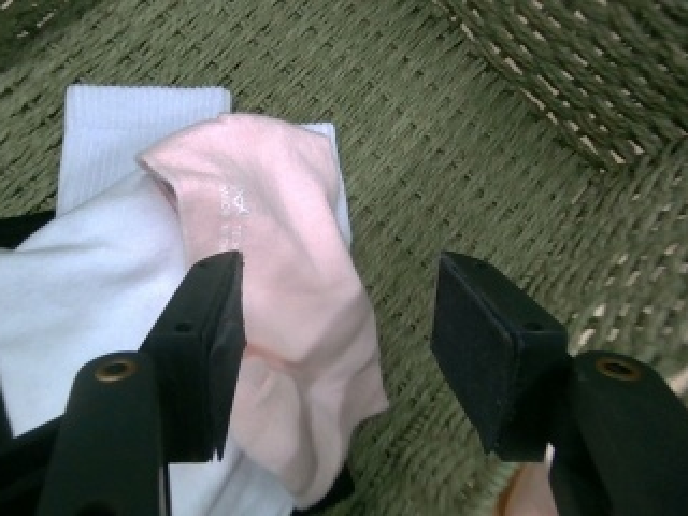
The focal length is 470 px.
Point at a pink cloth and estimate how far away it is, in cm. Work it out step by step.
Pixel: (246, 166)
Opposite edges: (222, 116), (341, 466)
Apparent span = sqrt((341 - 222)^2 + (466 - 116)^2) = 370 px
Physical span: about 13.6 cm
Distance = focal length * physical span / apparent span = 470 * 13.6 / 370 = 17.3 cm
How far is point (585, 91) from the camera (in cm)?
22.4
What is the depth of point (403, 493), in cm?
18.1
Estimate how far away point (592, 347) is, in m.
0.150
